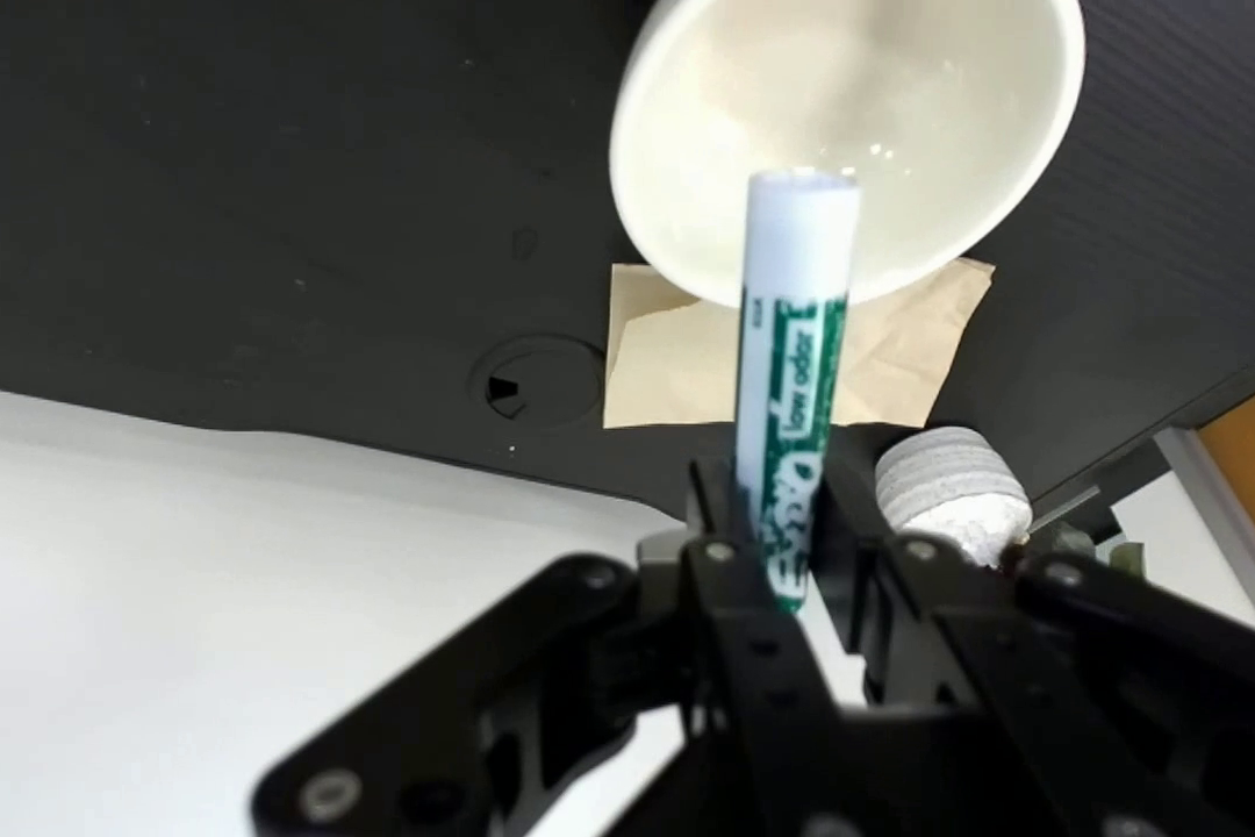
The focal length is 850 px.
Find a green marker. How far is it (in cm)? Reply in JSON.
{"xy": [791, 384], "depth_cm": 14.0}
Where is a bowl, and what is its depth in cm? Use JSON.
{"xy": [850, 129], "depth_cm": 30.1}
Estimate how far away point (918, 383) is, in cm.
43.1
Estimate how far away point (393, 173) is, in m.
0.311
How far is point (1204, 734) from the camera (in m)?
0.102
